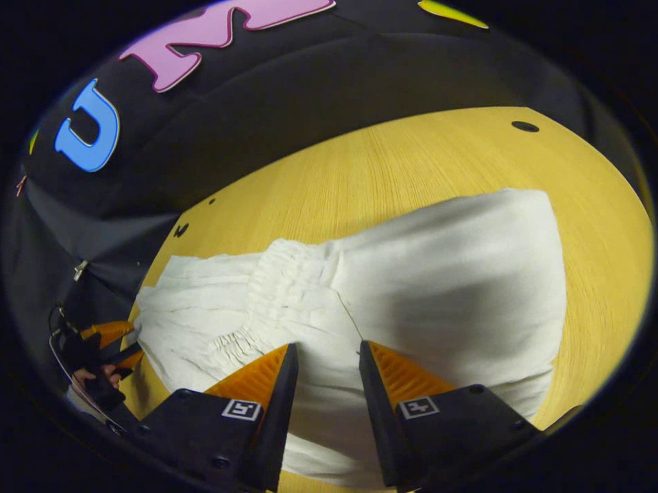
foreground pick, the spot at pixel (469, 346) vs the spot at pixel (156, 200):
The spot at pixel (469, 346).
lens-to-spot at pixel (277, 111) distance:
14.0 in.
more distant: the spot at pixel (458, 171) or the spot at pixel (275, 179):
The spot at pixel (275, 179).
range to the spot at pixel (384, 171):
11.1 in.
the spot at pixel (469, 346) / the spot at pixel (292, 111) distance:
18.9 in.
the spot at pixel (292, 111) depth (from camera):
14.2 in.
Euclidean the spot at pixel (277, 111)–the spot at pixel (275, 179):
6.6 in.
